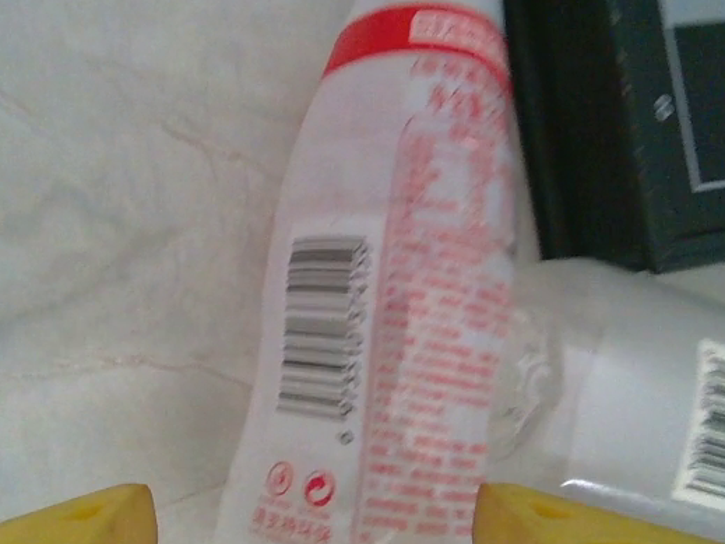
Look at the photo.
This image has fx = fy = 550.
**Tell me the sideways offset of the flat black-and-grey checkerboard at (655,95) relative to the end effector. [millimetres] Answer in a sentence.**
Centering the tool tip on the flat black-and-grey checkerboard at (655,95) calls for a sideways translation of 82 mm right.

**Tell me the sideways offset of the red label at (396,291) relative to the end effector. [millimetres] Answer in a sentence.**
Centering the tool tip on the red label at (396,291) calls for a sideways translation of 15 mm right.

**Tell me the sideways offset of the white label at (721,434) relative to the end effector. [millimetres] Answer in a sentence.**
Centering the tool tip on the white label at (721,434) calls for a sideways translation of 82 mm right.

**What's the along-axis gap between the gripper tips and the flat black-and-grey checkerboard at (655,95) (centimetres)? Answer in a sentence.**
Ignoring sideways offset, the flat black-and-grey checkerboard at (655,95) is ahead of the fingertips along the gripper's pointing direction by 7.1 cm.

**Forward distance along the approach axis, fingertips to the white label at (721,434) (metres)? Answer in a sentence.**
The gripper's remaining advance to be level with the white label at (721,434) is 0.019 m.

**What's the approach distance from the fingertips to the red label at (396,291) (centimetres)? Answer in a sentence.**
The forward distance from the fingertips along the tool axis to the red label at (396,291) is 2.6 cm.

